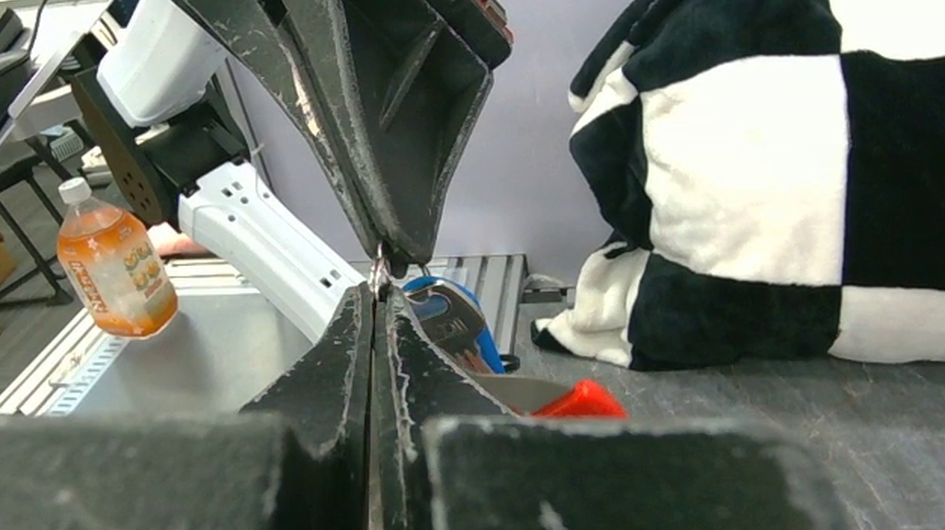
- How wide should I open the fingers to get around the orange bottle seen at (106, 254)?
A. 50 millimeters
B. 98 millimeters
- B.
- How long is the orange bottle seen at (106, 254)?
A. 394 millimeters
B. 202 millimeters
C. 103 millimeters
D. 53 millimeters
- B.
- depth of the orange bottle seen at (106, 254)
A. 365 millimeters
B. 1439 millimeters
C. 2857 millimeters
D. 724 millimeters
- D.
